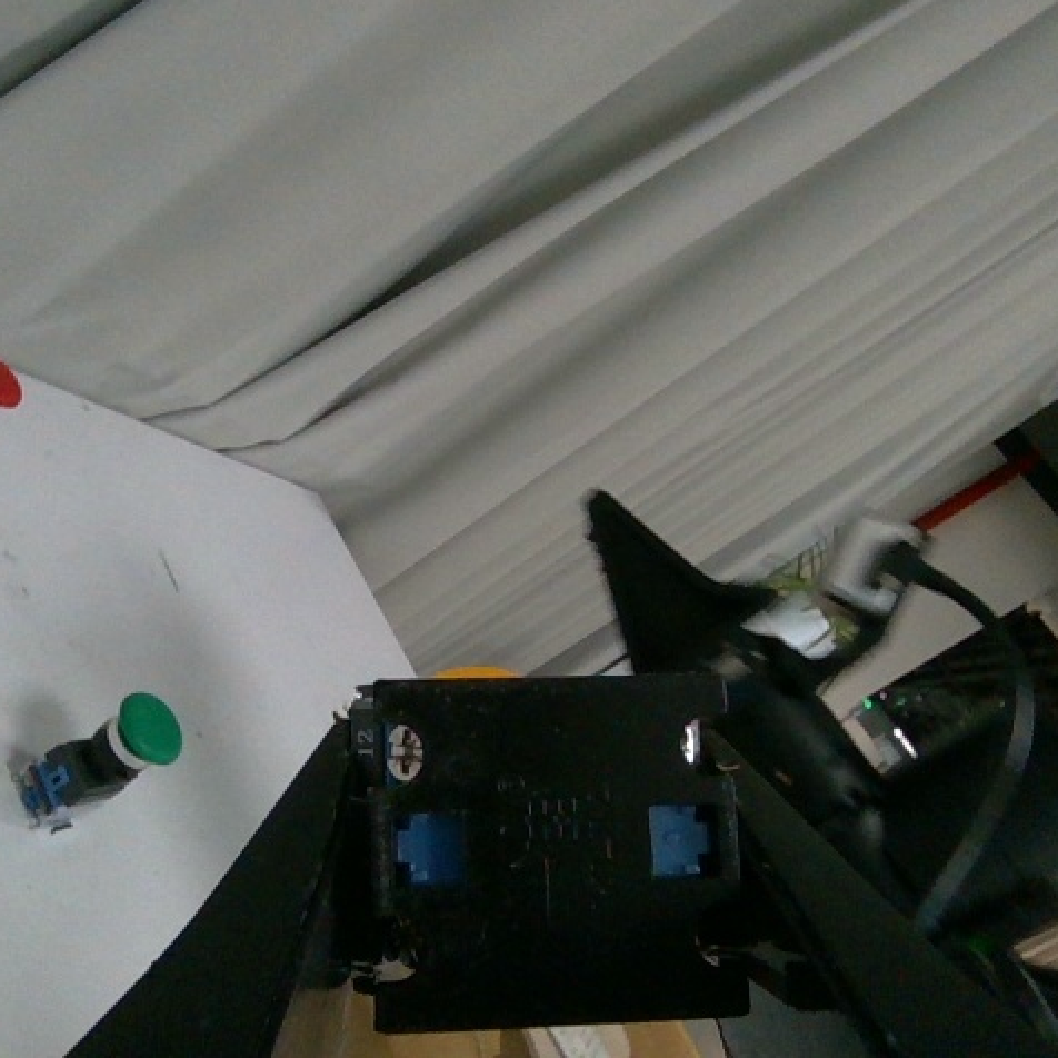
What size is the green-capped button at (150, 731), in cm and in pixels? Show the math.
True size ≈ 3.4 cm
Opposite edges: (150, 694), (150, 761)
Size in the image = 761 − 694 = 67 px
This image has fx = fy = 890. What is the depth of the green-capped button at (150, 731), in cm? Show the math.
Distance = focal length × true size / size in the image = 890 × 3.4 / 67 = 45.2 cm
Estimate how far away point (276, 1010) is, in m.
0.062
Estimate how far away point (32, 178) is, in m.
0.474
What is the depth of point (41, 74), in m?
0.427
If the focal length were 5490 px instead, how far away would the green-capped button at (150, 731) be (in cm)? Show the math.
Distance = focal length × true size / size in the image = 5490 × 3.4 / 67 = 278.6 cm
